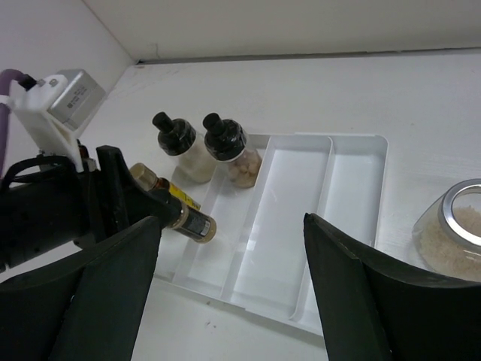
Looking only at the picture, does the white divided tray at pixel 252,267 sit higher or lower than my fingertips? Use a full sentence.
The white divided tray at pixel 252,267 is lower in the picture.
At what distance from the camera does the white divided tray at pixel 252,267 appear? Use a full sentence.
Measured from the camera, the white divided tray is 16.6 in away.
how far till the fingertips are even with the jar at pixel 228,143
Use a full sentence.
Counting only the direction the gripper points, the jar at pixel 228,143 is ahead of the jaw tips by 8.6 in.
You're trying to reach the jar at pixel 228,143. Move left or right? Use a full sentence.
To grasp the jar at pixel 228,143, the jaws have to slide left.
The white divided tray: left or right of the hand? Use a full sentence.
To bring the tool in line with the white divided tray, nudge it right.
